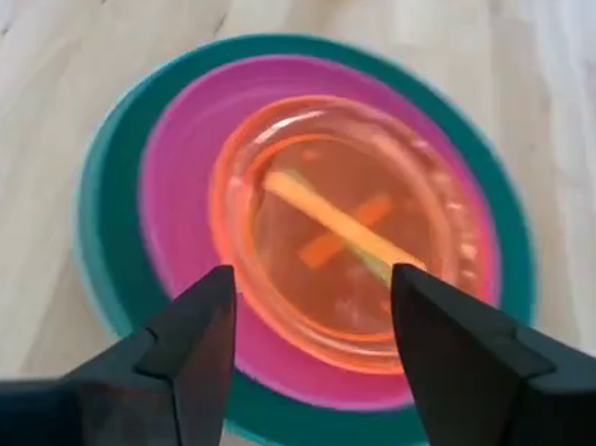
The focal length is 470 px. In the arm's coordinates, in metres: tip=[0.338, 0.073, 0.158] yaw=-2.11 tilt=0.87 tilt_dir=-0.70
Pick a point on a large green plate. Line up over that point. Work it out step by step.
Large green plate: at (315, 432)
Spot straight below the gripper: (251, 368)
Gap right in the picture ~ 0.030 m
Gap up in the picture ~ -0.021 m
Picture right, in the arm's axes = (cos(yaw), sin(yaw)) = (cos(-2.11), sin(-2.11)) = (-0.513, -0.858)
Picture up, in the arm's axes = (-sin(yaw), cos(yaw)) = (0.858, -0.513)
Move = gap right * picture right + gap up * picture up = 0.030 * (-0.513, -0.858) + (-0.021) * (0.858, -0.513) = (-0.033, -0.015) m
New position = tip + move = (0.338, 0.073) + (-0.033, -0.015) = (0.305, 0.058) m
Length of the move = sqrt((-0.033)**2 + (-0.015)**2) = 0.036 m
Lined up before moving (within 0.02 m)? 0.036 >= 0.02, so no
